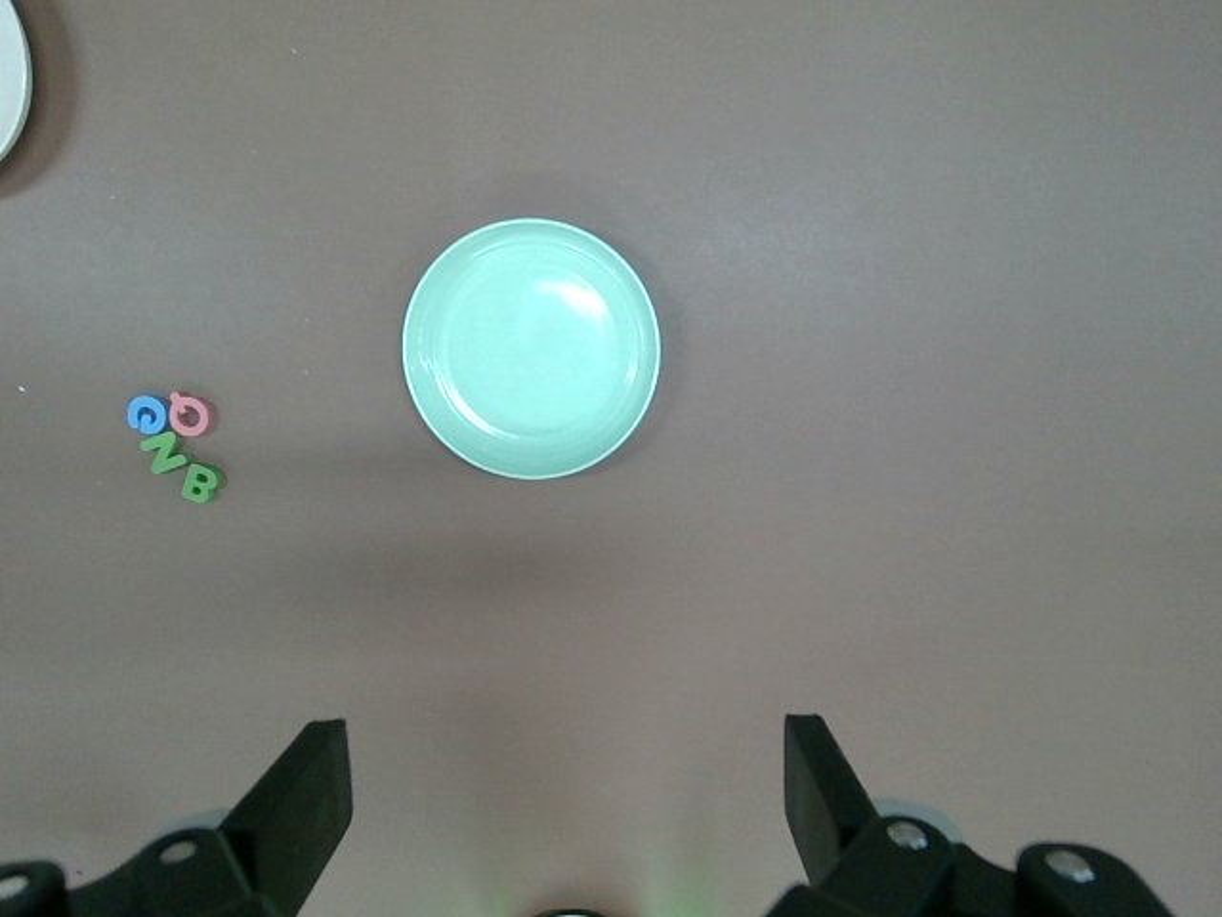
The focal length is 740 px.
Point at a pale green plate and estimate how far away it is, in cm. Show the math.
Pixel: (531, 348)
Edge pixels: (531, 218), (531, 478)
Span in pixels = 478 - 218 = 260 px
Actual span ≈ 19.9 cm
Depth = focal length * actual span / span in pixels = 740 * 19.9 / 260 = 56.6 cm
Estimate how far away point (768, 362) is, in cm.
59.1
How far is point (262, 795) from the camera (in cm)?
11.9
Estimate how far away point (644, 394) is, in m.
0.576
